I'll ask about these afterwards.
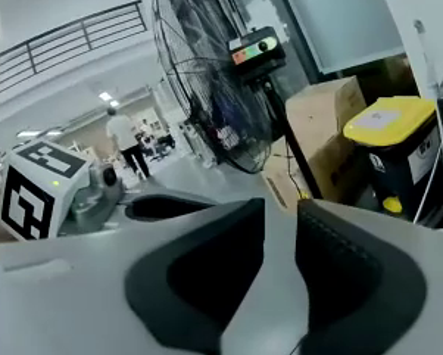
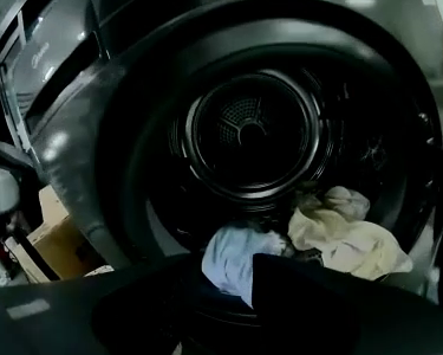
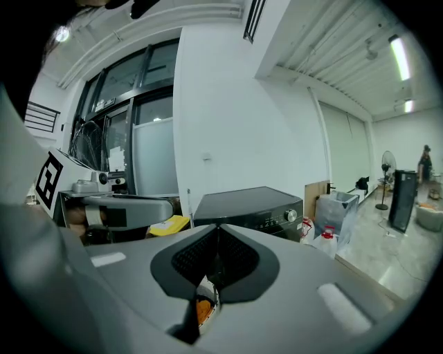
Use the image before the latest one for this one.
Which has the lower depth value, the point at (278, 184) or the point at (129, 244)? the point at (129, 244)
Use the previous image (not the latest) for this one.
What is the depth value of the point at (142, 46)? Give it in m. 0.12 meters
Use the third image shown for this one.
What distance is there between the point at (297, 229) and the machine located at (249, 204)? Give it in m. 0.33 meters
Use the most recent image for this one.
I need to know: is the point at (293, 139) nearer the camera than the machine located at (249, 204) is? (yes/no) no
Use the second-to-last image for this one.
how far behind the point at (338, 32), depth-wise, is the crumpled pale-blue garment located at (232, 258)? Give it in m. 0.17 meters
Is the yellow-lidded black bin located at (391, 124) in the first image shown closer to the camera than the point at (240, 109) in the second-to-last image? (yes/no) no
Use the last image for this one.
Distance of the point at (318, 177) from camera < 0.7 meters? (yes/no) no
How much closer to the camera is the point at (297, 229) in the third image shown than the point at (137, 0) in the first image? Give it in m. 3.39 meters
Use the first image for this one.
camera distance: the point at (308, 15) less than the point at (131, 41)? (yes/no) yes
